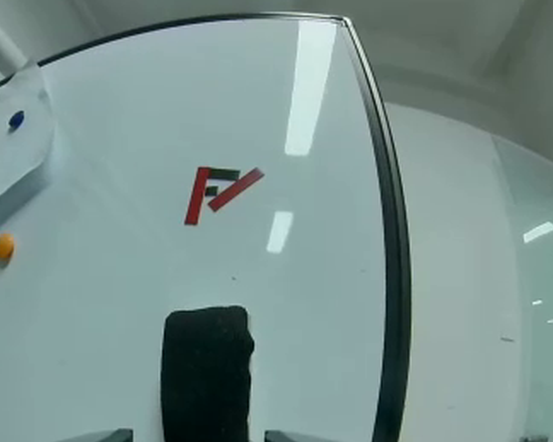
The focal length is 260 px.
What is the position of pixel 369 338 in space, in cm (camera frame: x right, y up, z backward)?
(7.0, -7.8, -17.4)

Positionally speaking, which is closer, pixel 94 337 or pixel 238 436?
pixel 238 436

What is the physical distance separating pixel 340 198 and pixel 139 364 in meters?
0.206

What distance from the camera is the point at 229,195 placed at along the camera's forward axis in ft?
0.713

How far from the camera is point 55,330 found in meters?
0.150

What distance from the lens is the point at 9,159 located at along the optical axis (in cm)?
23.4

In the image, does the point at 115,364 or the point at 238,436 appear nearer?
the point at 238,436

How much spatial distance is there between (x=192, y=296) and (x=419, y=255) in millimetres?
1035

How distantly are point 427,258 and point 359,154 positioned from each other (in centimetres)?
93.2

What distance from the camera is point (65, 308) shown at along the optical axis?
160mm

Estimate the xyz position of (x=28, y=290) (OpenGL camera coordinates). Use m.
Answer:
(-0.228, -0.051, -0.162)

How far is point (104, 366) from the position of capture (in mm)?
143

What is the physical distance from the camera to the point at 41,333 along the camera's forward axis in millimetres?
146

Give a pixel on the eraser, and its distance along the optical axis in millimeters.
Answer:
(207, 398), 121 millimeters

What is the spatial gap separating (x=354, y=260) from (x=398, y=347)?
0.071m

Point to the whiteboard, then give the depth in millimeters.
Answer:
(93,246), 188 millimeters

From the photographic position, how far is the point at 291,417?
0.144 m

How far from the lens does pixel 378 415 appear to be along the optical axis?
0.493ft
